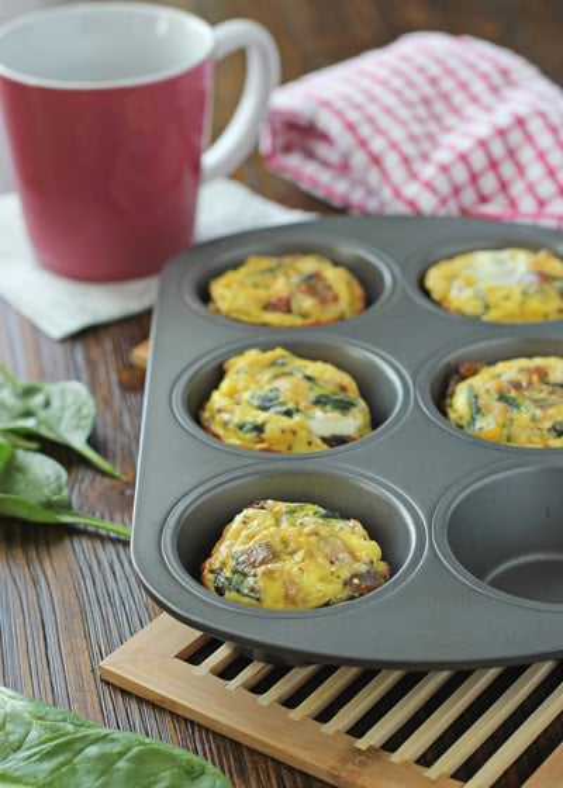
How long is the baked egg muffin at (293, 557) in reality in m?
0.055 m
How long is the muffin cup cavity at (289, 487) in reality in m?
0.079 m
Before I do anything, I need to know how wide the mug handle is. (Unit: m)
0.029 m
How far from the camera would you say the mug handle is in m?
0.824 m
